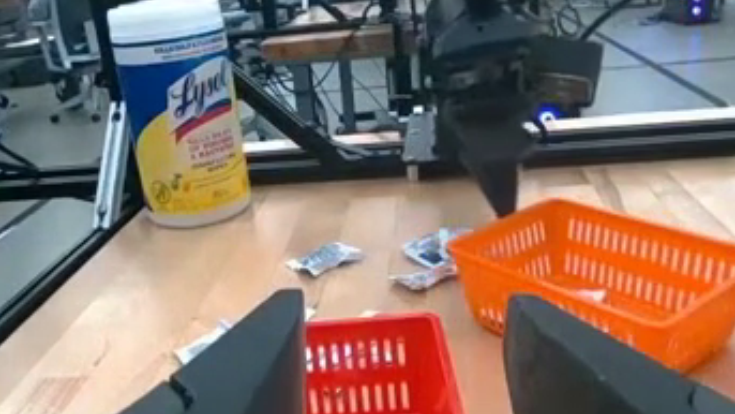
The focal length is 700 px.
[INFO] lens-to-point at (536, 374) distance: 9.1 centimeters.
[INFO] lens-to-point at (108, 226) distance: 75.0 centimeters.
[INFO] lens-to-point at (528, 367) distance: 9.4 centimeters.
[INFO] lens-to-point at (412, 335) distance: 37.8 centimeters.
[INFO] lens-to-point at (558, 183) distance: 78.2 centimeters.
